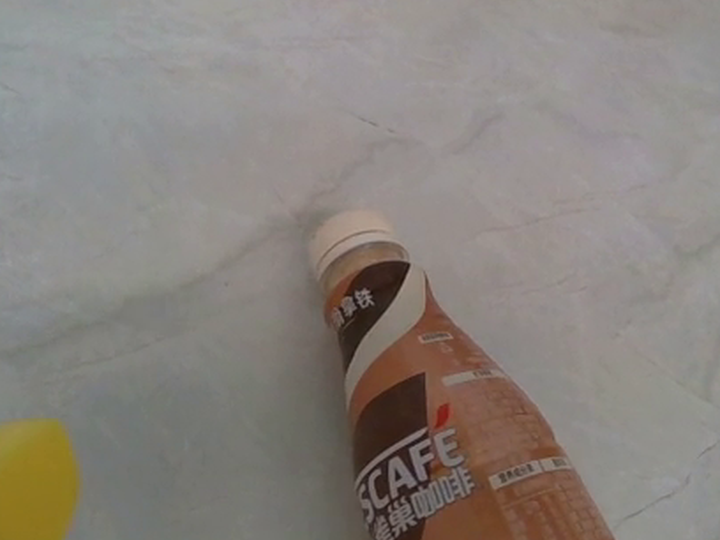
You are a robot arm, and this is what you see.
Q: What's the left-right and up-down distance between where the gripper is pointing and the orange bottle at (482,517)? Tell me briefly.
A: Just 16 millimeters right and 70 millimeters down.
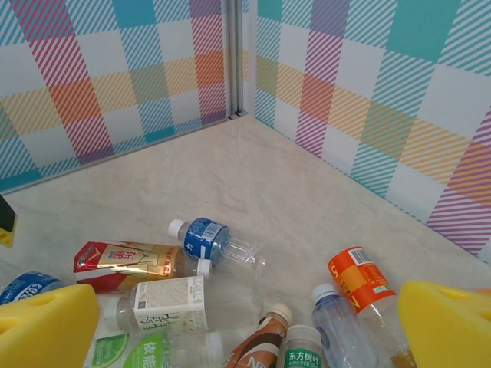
Q: What's the left-right and up-down distance between where the gripper is pointing and the bottle at (348,349)? Tell me briefly.
A: Just 116 millimeters right and 236 millimeters down.
